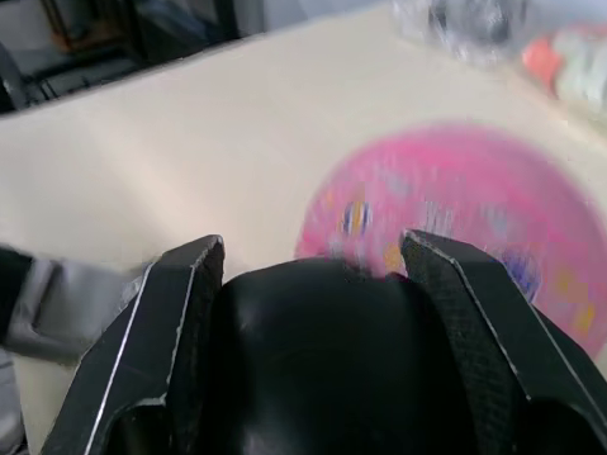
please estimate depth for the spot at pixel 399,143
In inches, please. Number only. 11.0
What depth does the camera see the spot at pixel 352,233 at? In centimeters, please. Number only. 25.4
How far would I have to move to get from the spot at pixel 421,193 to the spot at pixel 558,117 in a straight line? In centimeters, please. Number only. 43.2
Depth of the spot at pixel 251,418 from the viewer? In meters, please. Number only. 0.066
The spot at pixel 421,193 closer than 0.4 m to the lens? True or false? true
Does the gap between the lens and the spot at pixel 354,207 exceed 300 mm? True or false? false
